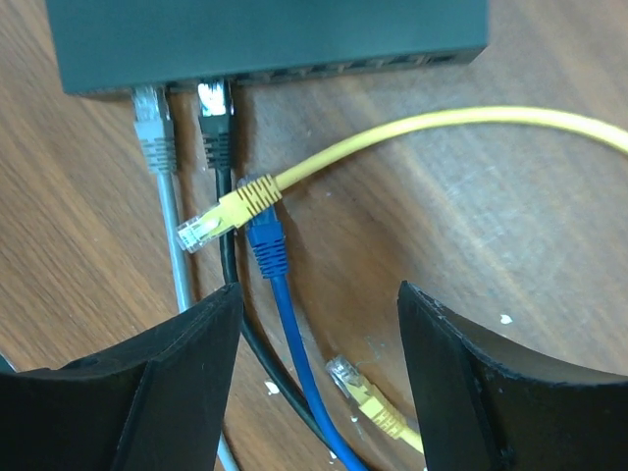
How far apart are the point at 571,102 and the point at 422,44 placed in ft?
0.22

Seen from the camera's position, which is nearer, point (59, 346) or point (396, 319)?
point (396, 319)

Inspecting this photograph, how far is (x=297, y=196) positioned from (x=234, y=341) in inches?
2.73

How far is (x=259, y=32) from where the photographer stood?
0.13 m

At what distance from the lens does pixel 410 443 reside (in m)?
0.18

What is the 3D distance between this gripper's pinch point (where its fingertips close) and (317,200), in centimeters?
4.1

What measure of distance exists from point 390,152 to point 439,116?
2.4cm

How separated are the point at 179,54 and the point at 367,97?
0.07 meters

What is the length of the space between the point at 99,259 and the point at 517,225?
0.20 m

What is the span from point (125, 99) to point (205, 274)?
0.09m

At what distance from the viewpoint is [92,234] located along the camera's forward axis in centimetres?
18.8

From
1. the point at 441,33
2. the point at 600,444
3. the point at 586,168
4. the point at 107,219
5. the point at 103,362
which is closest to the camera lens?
the point at 600,444

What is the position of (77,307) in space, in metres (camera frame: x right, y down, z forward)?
(-0.127, 0.034, 0.198)

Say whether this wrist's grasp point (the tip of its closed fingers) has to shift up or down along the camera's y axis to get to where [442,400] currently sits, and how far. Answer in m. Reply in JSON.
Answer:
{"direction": "down", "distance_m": 0.019}

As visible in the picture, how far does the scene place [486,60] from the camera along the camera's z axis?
0.15 meters

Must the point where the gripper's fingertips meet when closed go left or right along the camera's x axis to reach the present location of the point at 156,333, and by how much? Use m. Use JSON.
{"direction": "left", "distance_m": 0.038}

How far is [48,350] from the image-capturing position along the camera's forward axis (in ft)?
0.68

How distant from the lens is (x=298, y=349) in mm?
171

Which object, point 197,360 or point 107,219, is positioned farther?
point 107,219

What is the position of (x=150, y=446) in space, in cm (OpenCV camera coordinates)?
(-3.2, 3.8, 7.1)

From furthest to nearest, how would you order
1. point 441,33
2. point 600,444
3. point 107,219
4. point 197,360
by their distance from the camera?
point 107,219
point 441,33
point 197,360
point 600,444

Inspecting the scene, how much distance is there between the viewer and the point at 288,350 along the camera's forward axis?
0.19m

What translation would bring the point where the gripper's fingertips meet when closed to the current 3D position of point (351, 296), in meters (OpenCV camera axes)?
(0.015, 0.007, 0.028)

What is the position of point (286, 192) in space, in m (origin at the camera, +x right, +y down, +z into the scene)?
(-0.016, -0.022, 0.171)

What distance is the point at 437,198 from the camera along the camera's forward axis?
0.535 ft

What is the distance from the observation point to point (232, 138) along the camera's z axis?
0.16 meters

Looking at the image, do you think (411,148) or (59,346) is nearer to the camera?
(411,148)
